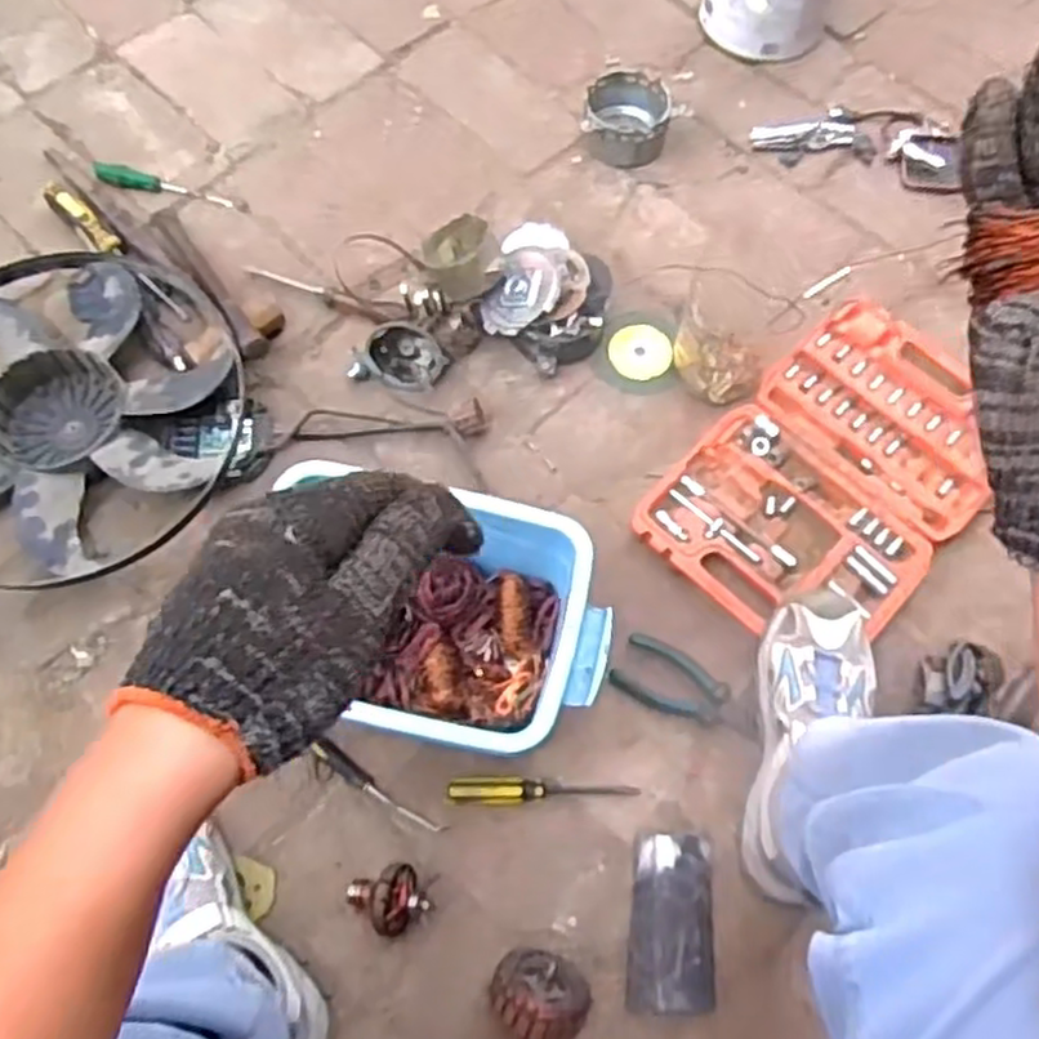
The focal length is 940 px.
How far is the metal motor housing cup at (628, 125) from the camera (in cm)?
112.1
